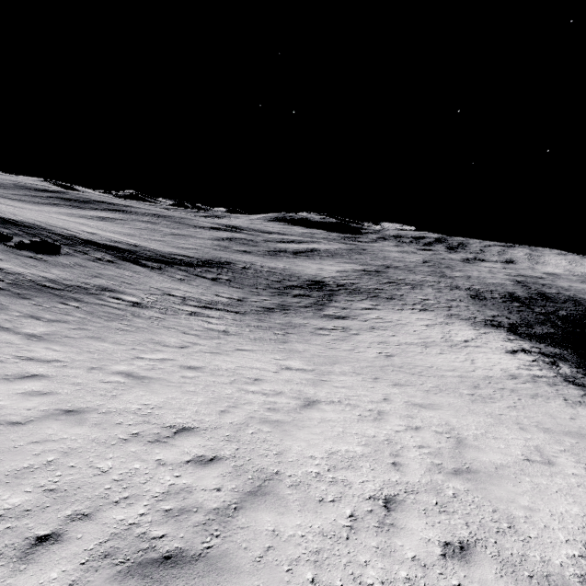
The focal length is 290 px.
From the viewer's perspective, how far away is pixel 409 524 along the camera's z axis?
457 cm

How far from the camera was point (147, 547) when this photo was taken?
11.3 ft

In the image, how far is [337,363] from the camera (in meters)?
14.6

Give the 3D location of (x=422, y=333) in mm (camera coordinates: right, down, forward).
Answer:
(10479, 3291, 23770)

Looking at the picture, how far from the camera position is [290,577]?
342cm

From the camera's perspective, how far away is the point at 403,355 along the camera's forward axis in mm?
17593

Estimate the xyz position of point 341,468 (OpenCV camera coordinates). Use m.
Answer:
(0.97, 3.48, 5.81)

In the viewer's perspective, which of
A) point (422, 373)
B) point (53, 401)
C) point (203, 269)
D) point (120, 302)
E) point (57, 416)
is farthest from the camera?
point (203, 269)

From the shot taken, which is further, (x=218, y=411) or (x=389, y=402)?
(x=389, y=402)

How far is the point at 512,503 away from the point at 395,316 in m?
23.6

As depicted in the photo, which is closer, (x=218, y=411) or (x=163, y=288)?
(x=218, y=411)

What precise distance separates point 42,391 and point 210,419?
3670 mm

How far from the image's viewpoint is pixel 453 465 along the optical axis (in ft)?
21.8

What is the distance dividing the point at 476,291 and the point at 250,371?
4850 centimetres

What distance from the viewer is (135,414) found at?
20.7 feet

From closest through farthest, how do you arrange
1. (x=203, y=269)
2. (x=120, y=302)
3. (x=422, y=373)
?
(x=422, y=373)
(x=120, y=302)
(x=203, y=269)

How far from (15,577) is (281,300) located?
26.4 metres

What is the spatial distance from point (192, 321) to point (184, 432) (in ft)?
39.5

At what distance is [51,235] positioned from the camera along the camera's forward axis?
2680 centimetres

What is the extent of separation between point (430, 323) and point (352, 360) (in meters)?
15.4

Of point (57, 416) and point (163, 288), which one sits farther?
point (163, 288)

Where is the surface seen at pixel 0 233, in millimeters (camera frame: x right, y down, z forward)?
(-21033, -4280, 21157)

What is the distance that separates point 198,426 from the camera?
6365 millimetres
